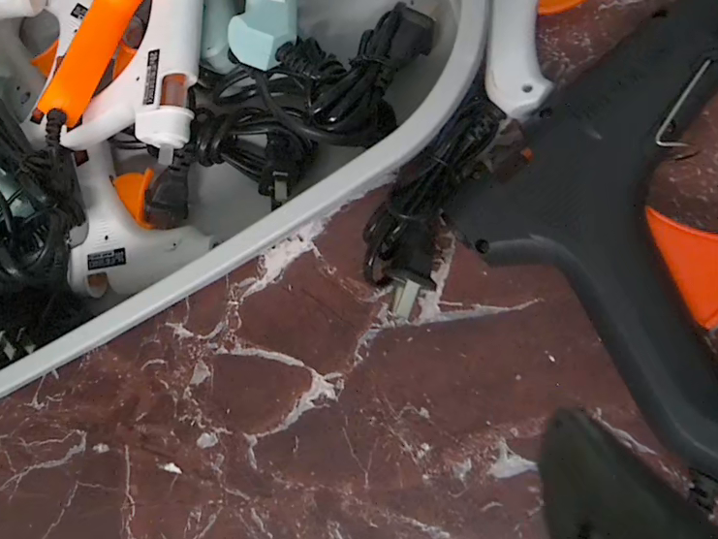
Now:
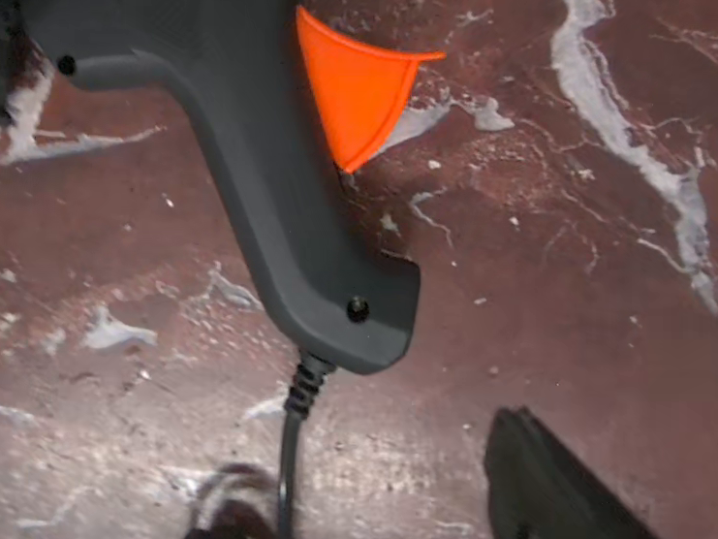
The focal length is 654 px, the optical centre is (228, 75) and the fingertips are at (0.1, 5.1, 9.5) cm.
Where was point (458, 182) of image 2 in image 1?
out of view
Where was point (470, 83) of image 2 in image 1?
out of view
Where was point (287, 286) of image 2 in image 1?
[675, 408]
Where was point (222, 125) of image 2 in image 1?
[604, 286]
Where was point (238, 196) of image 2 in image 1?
[623, 340]
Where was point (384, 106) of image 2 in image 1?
out of view
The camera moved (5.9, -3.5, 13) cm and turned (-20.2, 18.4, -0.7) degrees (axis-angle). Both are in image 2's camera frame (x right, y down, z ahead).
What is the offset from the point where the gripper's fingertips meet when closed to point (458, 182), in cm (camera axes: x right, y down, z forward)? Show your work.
In image 1: out of view, so can't triangulate
Depth by eye ≈ 20.2 cm
Right of the camera ≈ 7.1 cm
Down from the camera ≈ 3.1 cm
From the fingertips = (right, down, depth) - fingertips = (7.1, 3.1, 20.2) - (0.1, 5.1, 9.5) = (7.0, -2.0, 10.7) cm
If I closed now, would that point be between the fingertips? no
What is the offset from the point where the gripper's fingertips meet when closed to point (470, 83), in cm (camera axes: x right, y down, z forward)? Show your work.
In image 1: out of view, so can't triangulate
Depth by eye ≈ 20.0 cm
Right of the camera = (x - centre x) × depth / focal length = (470 - 228) × 20.0 / 654 = 7.4 cm
Down from the camera = (y - centre y) × depth / focal length = (83 - 75) × 20.0 / 654 = 0.2 cm
From the fingertips = (right, down, depth) - fingertips = (7.4, 0.2, 20.0) - (0.1, 5.1, 9.5) = (7.3, -4.9, 10.5) cm
If I closed now, would that point be between the fingertips? no
